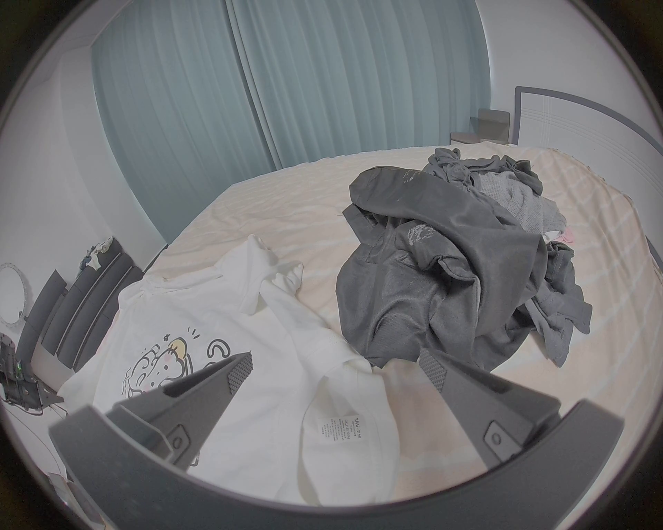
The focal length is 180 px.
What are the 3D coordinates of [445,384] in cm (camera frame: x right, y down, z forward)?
(5.2, 5.4, 6.4)

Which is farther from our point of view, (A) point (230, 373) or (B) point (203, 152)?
(B) point (203, 152)

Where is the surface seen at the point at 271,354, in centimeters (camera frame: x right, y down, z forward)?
(-6.6, 9.8, 17.9)

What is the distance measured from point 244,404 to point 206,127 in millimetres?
1656

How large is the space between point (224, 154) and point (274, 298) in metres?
1.49

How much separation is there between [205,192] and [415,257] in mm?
1798

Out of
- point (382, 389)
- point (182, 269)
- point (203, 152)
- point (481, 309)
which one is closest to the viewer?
point (481, 309)

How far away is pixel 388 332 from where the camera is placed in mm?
129

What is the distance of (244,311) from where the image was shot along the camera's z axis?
22.5cm

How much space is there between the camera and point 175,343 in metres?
0.21

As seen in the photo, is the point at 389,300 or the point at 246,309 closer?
the point at 389,300

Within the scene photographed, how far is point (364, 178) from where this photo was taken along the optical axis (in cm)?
37.0

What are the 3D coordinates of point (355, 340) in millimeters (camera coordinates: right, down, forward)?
(24, 73, 165)

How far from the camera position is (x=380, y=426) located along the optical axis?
113mm

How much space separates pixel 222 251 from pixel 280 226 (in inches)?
5.99

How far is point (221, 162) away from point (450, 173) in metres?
1.56

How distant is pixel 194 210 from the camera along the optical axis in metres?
1.44

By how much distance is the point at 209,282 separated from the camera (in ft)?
1.02

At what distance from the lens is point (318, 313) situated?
0.720 feet

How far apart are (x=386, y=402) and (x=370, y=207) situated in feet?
0.90

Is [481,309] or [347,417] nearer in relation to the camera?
[481,309]

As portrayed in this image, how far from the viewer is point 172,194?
4.178ft

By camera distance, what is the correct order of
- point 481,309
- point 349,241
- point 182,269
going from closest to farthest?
point 481,309, point 349,241, point 182,269
